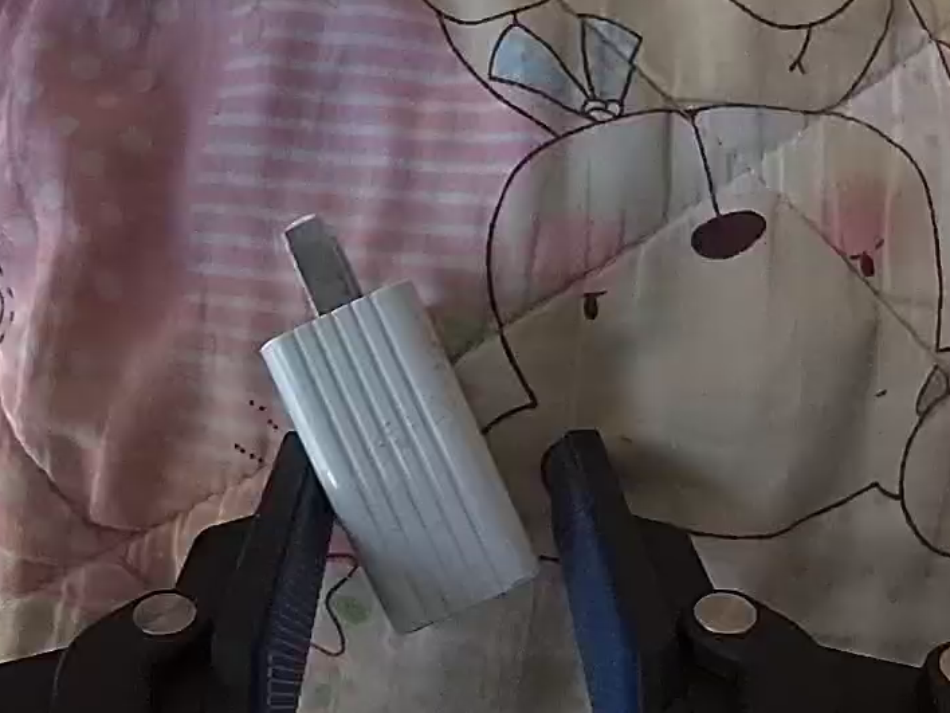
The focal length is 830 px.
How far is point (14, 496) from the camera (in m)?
0.130
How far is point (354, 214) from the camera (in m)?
0.135
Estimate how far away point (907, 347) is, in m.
0.118
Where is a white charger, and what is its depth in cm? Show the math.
Position in the image: (396, 462)
Edge pixels: (308, 452), (458, 380)
Size in the image = sqrt((458 - 308)^2 + (452 - 380)^2) = 166 px
True size: about 2.2 cm
Distance from the camera = focal length * true size / size in the image = 830 * 2.2 / 166 = 11.0 cm
